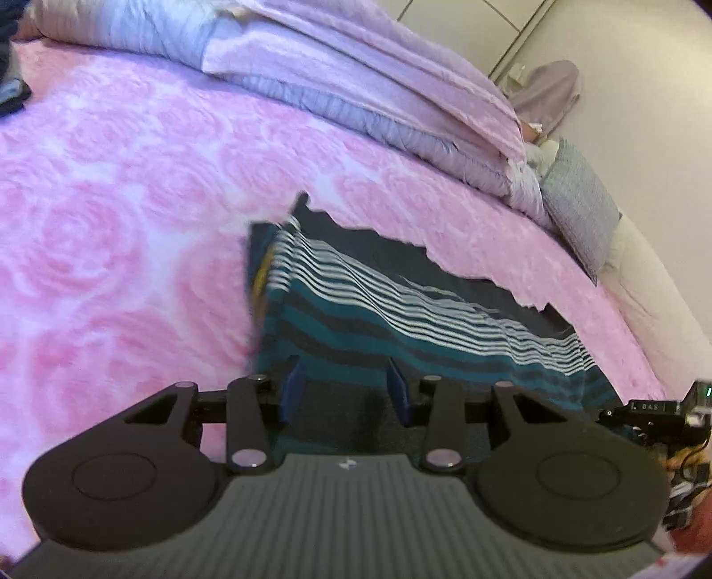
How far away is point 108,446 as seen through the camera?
0.174 feet

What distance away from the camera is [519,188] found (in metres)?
0.818

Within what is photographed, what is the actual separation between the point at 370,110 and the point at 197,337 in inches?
21.64

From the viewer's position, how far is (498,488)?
4.8cm

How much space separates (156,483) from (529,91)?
234.9 cm

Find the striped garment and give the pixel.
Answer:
[401, 312]

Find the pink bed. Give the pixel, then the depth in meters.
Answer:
(134,223), 0.219 meters

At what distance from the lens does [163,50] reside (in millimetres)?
418

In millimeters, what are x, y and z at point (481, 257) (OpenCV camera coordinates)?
(226, -48, 518)

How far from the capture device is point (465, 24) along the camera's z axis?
65.24 inches

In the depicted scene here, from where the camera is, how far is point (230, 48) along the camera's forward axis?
42.1 cm

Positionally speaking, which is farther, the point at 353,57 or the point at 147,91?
the point at 353,57

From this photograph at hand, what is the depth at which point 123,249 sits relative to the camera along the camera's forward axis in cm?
19.9

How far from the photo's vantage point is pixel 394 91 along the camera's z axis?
558mm

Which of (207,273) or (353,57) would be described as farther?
(353,57)

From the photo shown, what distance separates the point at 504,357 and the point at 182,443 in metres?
0.282

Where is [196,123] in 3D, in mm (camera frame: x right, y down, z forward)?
(-195, -213, 363)

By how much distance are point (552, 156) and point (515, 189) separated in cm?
48.9

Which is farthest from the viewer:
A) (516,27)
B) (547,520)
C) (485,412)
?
(516,27)
